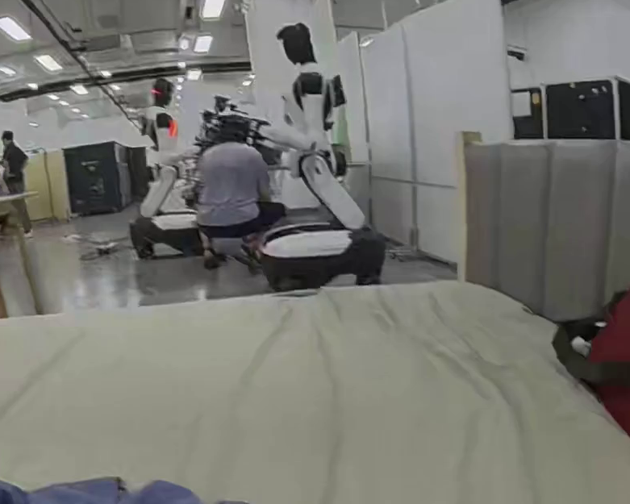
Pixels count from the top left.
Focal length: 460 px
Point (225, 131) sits 3070 millimeters from the camera.
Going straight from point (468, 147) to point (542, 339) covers 543 millimeters.
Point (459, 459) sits 463 millimeters from the camera.
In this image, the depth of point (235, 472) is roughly 434 millimeters.
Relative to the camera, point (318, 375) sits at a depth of 665 millimeters.
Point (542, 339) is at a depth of 779 millimeters.
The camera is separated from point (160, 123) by 3536 millimeters.
